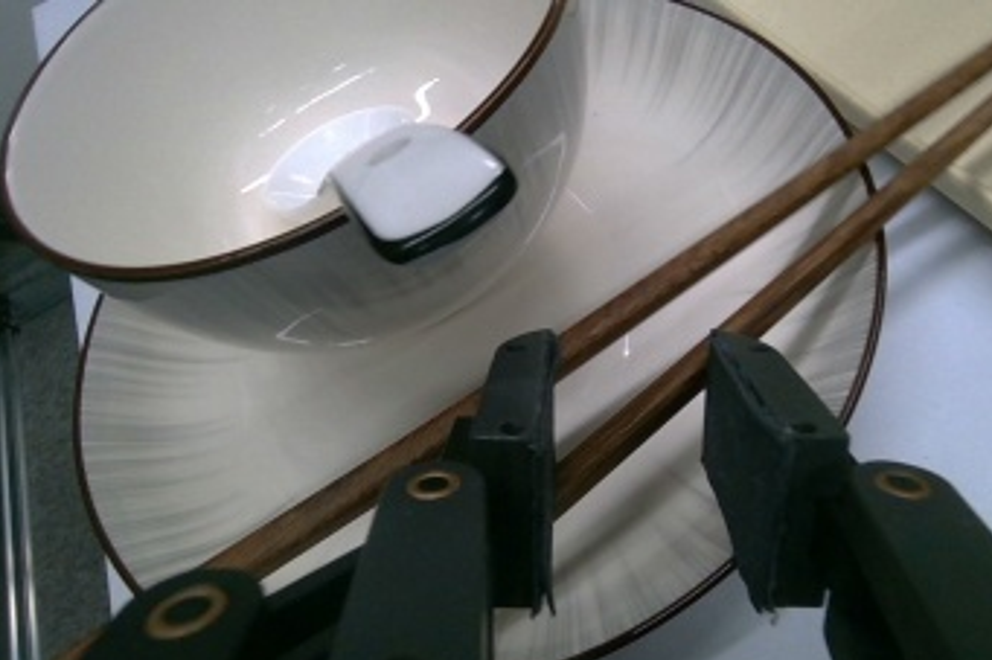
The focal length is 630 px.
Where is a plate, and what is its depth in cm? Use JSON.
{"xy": [222, 425], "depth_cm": 15.7}
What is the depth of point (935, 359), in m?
0.137
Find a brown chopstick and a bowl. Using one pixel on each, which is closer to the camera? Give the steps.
Brown chopstick: pixel (647, 414), depth: about 12.7 cm
Bowl: pixel (196, 109), depth: about 14.9 cm
Comparison: 12.7 < 14.9
Closer to the camera: brown chopstick
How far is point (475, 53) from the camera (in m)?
0.162
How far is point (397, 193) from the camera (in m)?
0.071
